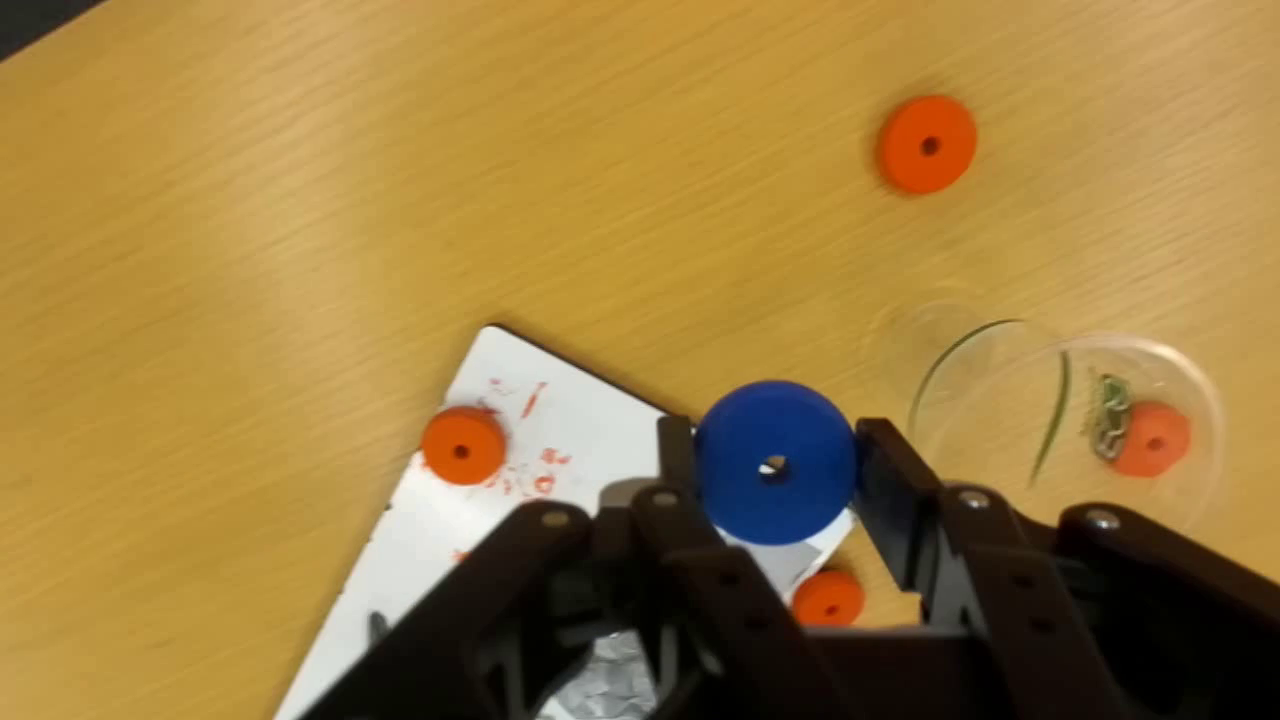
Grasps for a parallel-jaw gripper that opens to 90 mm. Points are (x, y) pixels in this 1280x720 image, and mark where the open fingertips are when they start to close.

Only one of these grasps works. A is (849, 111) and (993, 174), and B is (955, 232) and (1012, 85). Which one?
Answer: A

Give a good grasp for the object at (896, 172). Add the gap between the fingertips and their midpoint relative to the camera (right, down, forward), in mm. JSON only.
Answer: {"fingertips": [[893, 215], [951, 67]], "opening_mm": 58, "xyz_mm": [111, -88, 292]}

